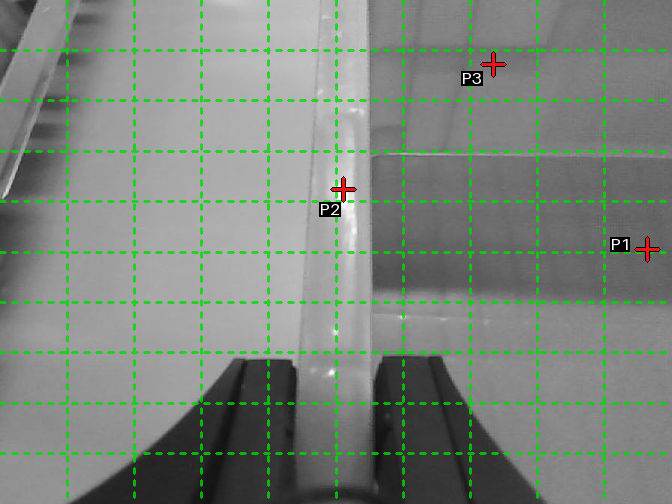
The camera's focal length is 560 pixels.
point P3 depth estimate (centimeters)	28.1
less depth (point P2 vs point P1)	point P2
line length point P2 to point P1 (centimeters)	28.5
